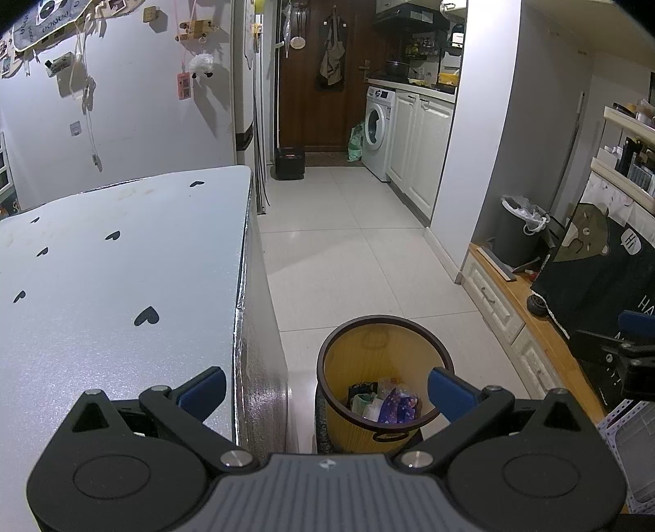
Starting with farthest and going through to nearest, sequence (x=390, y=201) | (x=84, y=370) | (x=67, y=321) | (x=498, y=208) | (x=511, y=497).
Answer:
(x=390, y=201)
(x=498, y=208)
(x=67, y=321)
(x=84, y=370)
(x=511, y=497)

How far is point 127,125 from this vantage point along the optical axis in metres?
0.812

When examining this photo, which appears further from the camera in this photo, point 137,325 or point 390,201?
point 390,201

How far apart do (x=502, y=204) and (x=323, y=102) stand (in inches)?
89.72

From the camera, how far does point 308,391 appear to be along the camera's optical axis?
40.82 inches

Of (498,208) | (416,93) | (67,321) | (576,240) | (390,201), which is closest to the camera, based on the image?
(67,321)

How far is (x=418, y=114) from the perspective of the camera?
165.9 centimetres

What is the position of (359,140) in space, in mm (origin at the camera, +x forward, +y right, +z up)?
(2743, 330, 1586)

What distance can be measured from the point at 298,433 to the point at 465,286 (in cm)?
109.2

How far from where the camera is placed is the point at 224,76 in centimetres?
79.3

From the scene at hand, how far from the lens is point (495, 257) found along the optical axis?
4.108 feet

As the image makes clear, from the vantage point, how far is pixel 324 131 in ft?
9.252

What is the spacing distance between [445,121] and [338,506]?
183.1 cm

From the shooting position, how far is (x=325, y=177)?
252.0 cm

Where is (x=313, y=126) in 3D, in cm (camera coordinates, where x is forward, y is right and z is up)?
(276.3, -13.4, 176.1)

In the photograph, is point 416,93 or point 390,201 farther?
point 390,201

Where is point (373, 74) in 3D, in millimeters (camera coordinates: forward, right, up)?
(2436, 469, 2262)

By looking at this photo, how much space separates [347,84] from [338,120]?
1.334 feet

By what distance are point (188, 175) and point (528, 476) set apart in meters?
0.641

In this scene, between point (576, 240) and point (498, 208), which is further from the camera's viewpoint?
point (498, 208)

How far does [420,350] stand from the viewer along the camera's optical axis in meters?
0.595

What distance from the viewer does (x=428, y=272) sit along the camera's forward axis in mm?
1572

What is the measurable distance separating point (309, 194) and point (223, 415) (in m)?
2.198
